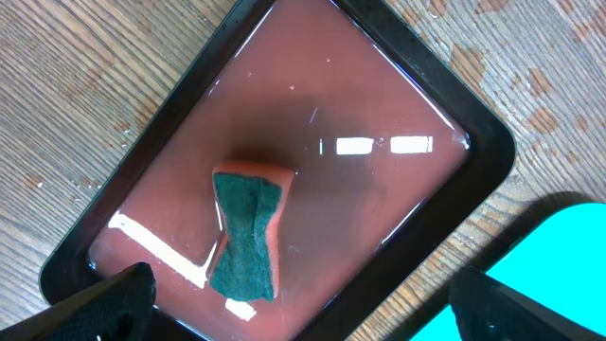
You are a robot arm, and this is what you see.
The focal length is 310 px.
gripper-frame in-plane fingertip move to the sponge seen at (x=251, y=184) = left: 3.3 centimetres / down: 2.1 centimetres
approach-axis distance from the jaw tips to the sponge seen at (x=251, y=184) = 10.0 centimetres
